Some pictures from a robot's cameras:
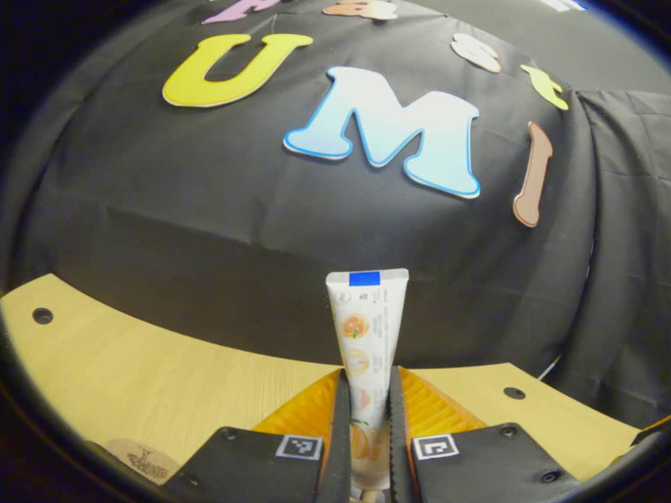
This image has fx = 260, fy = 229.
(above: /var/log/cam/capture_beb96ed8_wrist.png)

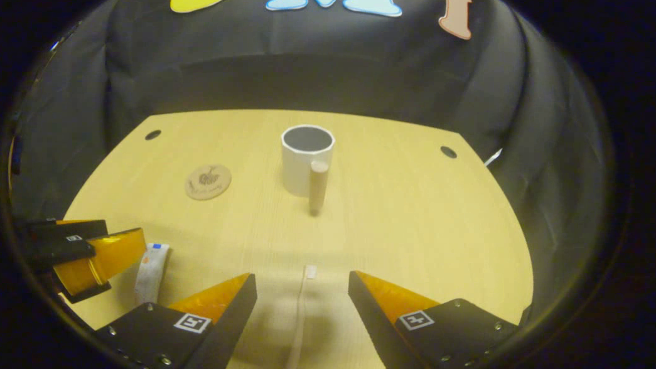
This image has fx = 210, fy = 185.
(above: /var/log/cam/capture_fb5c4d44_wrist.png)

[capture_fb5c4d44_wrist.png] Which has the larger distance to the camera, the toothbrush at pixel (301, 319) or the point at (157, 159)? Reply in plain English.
Farther: the point at (157, 159)

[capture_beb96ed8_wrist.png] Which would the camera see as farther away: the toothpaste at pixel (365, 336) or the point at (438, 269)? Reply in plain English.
Looks like the point at (438, 269).

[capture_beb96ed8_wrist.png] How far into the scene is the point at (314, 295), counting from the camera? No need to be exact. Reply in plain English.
The point at (314, 295) sits about 44 cm away.

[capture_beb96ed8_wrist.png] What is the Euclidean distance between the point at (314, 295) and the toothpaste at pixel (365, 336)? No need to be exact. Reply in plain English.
They're about 35 cm apart.

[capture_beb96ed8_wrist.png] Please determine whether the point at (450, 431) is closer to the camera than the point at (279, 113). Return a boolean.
true

